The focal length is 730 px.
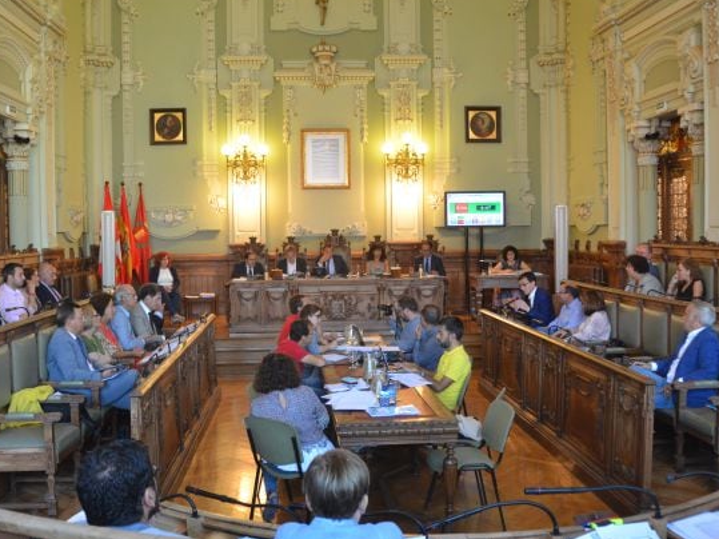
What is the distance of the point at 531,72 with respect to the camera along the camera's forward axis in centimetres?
1308

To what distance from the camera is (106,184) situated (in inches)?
459

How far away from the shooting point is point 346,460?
235cm

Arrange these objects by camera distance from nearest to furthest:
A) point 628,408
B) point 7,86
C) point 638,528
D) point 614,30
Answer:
point 638,528
point 628,408
point 7,86
point 614,30

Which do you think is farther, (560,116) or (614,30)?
(560,116)

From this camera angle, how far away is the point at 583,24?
39.9ft

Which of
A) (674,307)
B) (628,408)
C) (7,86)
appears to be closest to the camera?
(628,408)

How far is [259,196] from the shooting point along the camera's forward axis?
12673 millimetres

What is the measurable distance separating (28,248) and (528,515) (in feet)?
25.5

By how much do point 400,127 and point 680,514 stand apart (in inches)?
427

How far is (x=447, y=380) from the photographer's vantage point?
194 inches

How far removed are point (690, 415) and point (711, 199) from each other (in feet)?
14.9

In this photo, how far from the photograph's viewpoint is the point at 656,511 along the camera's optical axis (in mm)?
2408

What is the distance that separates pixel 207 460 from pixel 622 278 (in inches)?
288

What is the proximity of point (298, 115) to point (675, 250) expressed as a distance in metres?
6.62

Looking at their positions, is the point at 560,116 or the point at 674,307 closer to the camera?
the point at 674,307

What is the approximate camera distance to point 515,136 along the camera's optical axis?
13131 millimetres

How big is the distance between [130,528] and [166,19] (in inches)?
472

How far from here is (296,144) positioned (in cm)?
1278

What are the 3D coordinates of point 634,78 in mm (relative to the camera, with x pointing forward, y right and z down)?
(10501, 3930, -2741)

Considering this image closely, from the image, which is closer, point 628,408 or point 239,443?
point 628,408

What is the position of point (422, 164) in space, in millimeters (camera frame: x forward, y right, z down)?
(12754, 1090, -1826)

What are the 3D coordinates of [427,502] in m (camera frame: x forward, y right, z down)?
(4.63, 0.43, 1.46)
